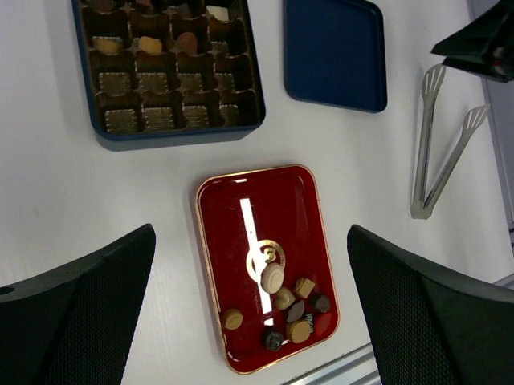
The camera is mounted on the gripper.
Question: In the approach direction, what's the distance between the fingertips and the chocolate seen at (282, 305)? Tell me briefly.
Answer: The chocolate seen at (282, 305) is 66 millimeters ahead.

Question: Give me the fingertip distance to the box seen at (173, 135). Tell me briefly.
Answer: The gap is 206 millimeters.

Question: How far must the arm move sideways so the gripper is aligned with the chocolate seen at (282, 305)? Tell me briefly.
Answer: About 35 millimeters right.

